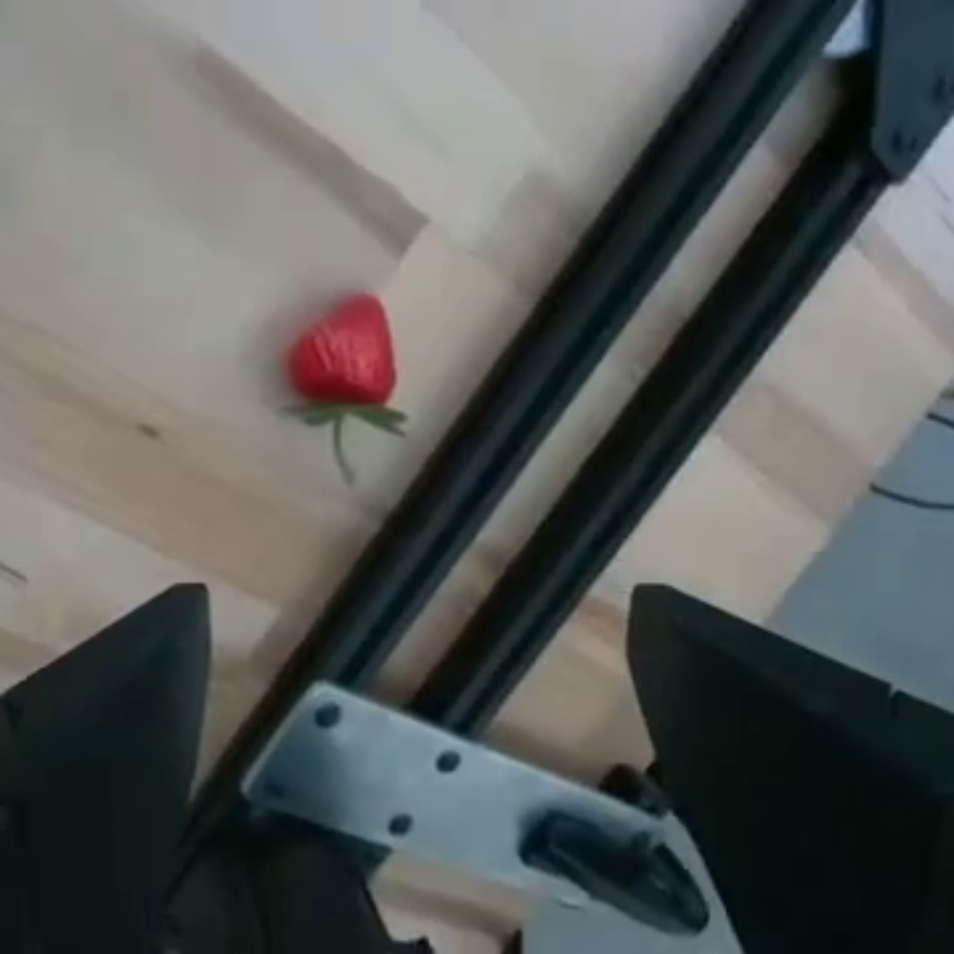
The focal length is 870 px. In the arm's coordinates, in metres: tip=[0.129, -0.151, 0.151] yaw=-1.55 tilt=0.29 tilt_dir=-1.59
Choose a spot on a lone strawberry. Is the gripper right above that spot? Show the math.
Lone strawberry: at (345, 353)
Where the gripper would land: (240, 344)
Error right in the image ≈ 0.025 m
Error up in the image ≈ 0.001 m
Image right, in the arm's axes = (cos(yaw), sin(yaw)) = (cos(-1.55), sin(-1.55)) = (0.021, -1.000)
Image up, in the arm's axes = (-sin(yaw), cos(yaw)) = (1.000, 0.021)
Move = error right × image right + error up × image up = 0.025 × (0.021, -1.000) + 0.001 × (1.000, 0.021) = (0.002, -0.025) m
Target = tip + move = (0.129, -0.151) + (0.002, -0.025) = (0.131, -0.176) m
Length of the move = √(0.002² + (-0.025)²) = 0.025 m
Lined up (within 0.02 m)? 0.025 ≥ 0.02, so no
